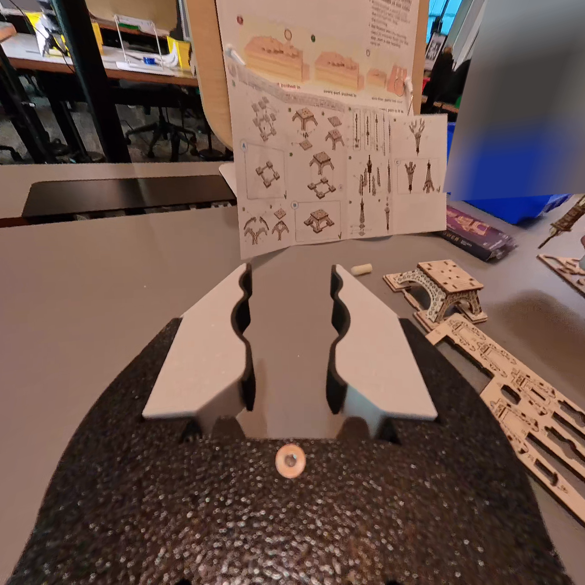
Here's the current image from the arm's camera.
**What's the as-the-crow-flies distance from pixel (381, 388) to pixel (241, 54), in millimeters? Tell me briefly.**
Pixel (381, 388) and pixel (241, 54) sit about 332 mm from each other.

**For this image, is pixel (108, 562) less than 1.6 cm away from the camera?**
Nope.

